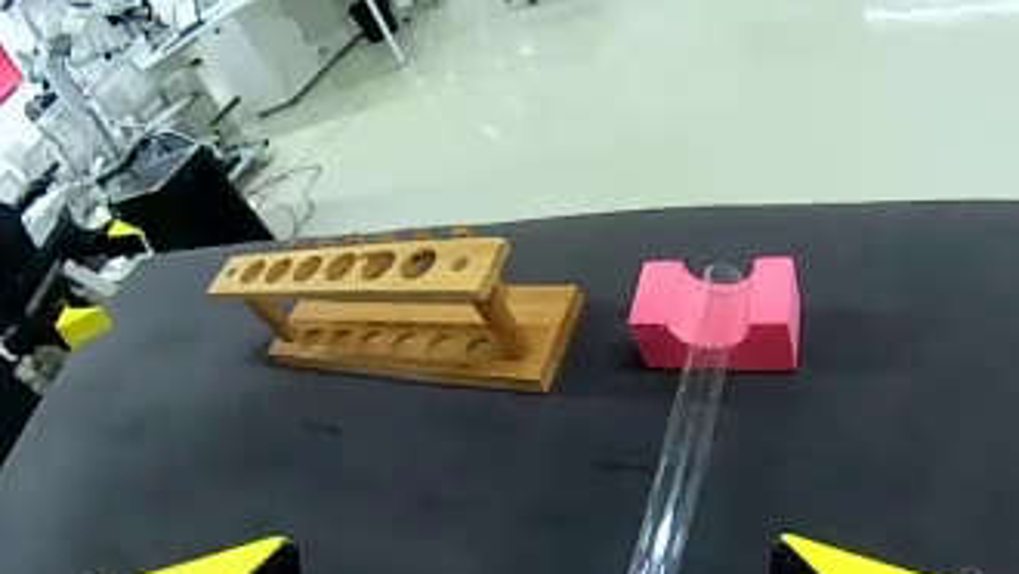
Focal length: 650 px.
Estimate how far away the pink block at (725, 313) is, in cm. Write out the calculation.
True span ≈ 8.1 cm
Edge pixels: (631, 313), (798, 313)
Span in the image = 798 - 631 = 167 px
Distance from the camera = focal length · true span / span in the image = 650 · 8.1 / 167 = 31.5 cm
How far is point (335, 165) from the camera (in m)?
2.717
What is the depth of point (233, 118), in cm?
391.2
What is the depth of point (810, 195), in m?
1.560
